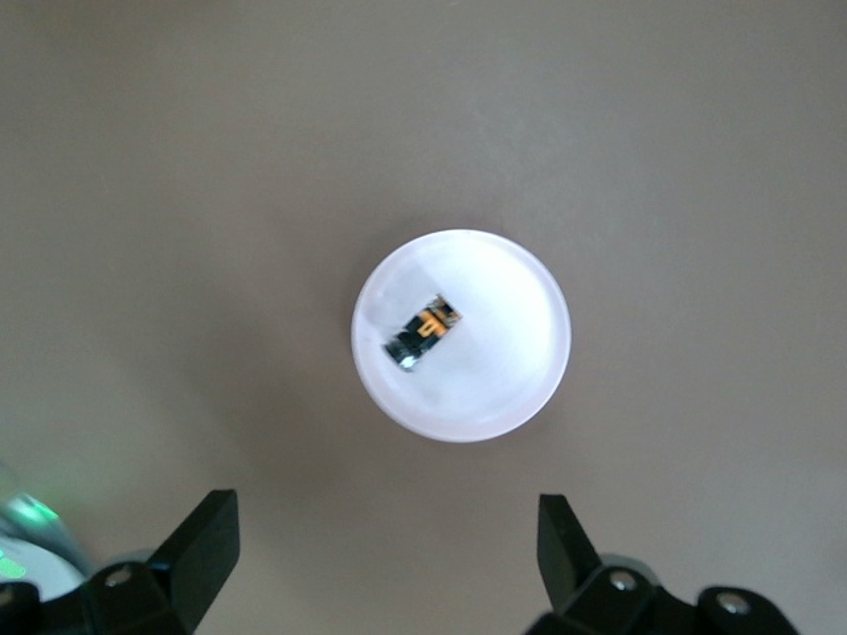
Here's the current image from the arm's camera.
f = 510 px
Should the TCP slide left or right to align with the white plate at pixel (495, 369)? right
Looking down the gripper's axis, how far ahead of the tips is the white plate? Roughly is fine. 29 cm
